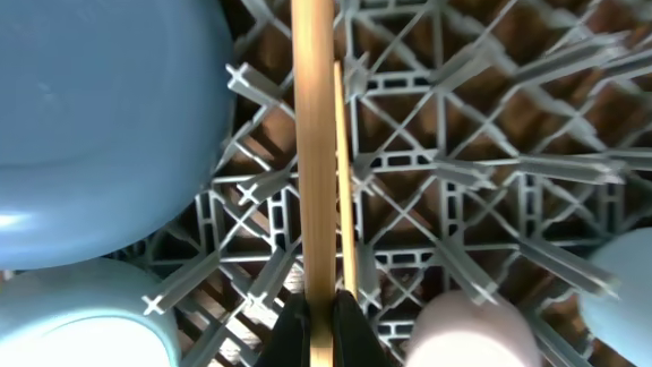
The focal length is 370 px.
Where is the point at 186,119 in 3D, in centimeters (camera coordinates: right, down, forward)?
(-6.6, -3.0, 17.4)

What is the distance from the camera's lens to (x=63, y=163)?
0.479ft

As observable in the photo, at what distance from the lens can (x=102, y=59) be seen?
0.503ft

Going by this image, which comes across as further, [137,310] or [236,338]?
[236,338]

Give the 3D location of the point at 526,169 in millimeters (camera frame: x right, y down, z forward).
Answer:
(123, -9, 224)

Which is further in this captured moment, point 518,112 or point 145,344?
point 518,112

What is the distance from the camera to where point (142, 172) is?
0.538ft

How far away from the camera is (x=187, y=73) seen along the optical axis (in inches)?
6.77

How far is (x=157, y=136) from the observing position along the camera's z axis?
166 mm

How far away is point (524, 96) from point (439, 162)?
2.90 inches

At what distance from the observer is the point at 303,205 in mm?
81

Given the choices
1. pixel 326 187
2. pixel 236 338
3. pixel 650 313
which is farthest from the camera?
pixel 236 338

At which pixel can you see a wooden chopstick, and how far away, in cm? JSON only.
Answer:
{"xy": [312, 121], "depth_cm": 7.2}

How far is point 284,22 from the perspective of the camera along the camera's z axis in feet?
0.78

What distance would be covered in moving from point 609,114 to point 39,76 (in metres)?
0.31

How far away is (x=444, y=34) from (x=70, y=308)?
0.26m

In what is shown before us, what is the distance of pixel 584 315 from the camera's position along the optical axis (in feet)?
0.69

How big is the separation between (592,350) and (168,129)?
0.29 metres
